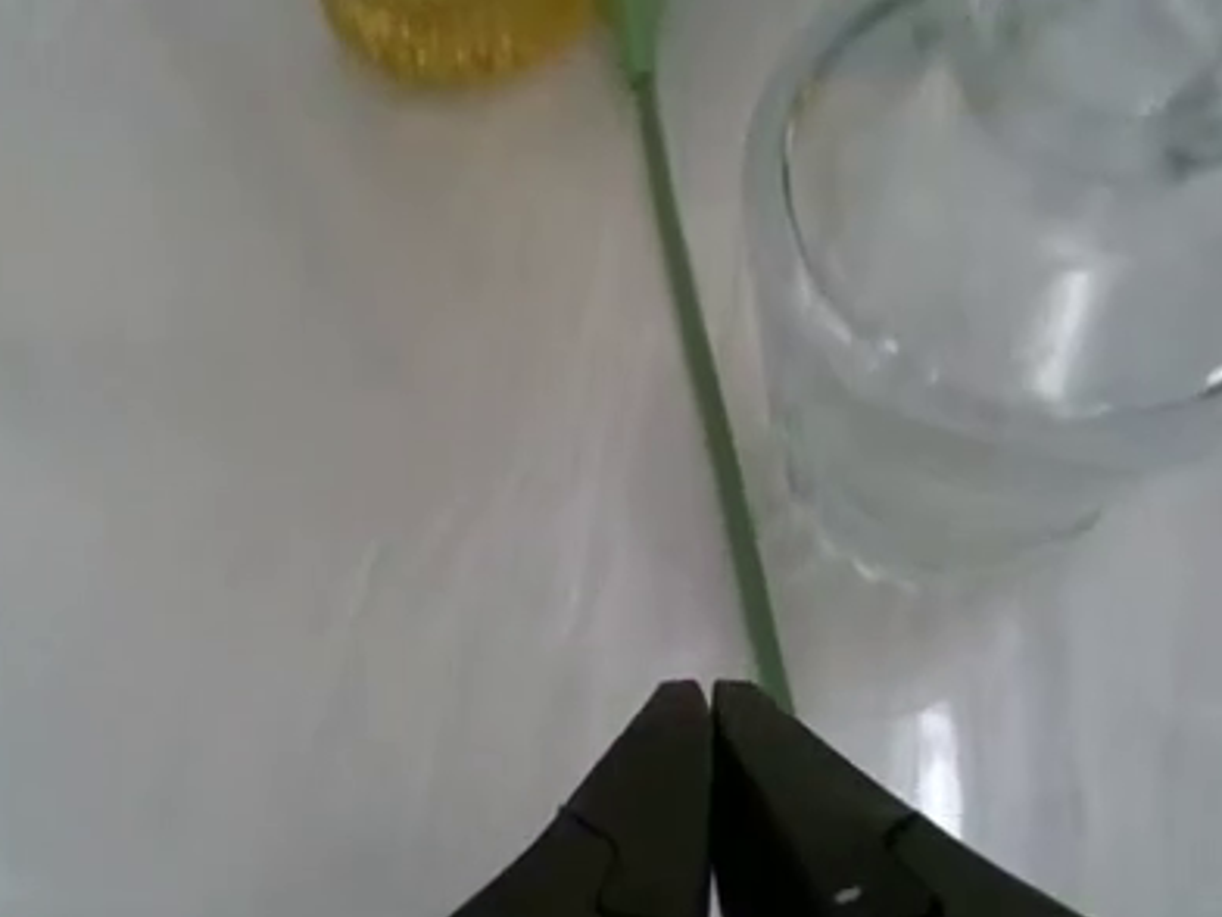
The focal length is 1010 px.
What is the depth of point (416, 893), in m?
0.17
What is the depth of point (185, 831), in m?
0.18
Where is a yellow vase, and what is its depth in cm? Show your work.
Pixel: (494, 38)
Edge pixels: (341, 37), (578, 37)
Size in the image = 578 − 341 = 237 px
Physical size ≈ 5.2 cm
Depth = focal length × physical size ÷ size in the image = 1010 × 5.2 ÷ 237 = 22.2 cm
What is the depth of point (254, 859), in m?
0.18
